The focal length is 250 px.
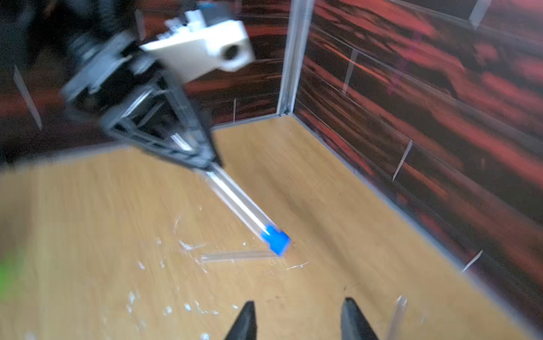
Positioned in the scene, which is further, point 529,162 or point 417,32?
point 417,32

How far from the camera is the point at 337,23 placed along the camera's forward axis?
633mm

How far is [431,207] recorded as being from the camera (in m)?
0.530

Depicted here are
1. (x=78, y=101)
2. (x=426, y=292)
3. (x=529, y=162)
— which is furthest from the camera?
(x=426, y=292)

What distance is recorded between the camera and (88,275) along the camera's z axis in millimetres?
424

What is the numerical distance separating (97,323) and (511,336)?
655 mm

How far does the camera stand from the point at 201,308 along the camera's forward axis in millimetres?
396

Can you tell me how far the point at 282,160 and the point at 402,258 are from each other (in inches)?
14.26

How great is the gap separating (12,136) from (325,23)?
775 mm

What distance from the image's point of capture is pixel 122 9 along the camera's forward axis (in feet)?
0.740

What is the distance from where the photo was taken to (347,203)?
1.929 feet

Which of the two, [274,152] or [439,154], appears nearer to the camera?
[439,154]

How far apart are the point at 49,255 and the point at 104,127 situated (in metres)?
0.369

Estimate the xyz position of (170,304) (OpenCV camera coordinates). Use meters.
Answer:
(-0.153, 0.192, 0.399)

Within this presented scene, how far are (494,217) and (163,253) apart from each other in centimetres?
60.6

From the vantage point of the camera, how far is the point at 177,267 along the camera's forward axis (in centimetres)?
44.2

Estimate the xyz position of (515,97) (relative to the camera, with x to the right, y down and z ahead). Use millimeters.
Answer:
(385, -106, 360)

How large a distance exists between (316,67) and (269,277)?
562 millimetres

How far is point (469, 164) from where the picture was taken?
443mm

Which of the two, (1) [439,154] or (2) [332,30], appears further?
(2) [332,30]

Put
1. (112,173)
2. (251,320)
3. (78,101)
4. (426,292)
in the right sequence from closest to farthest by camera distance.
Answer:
(251,320) < (78,101) < (426,292) < (112,173)

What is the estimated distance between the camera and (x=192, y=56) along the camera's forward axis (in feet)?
0.765

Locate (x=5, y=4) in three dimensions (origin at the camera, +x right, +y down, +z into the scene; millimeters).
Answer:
(-201, -117, 210)
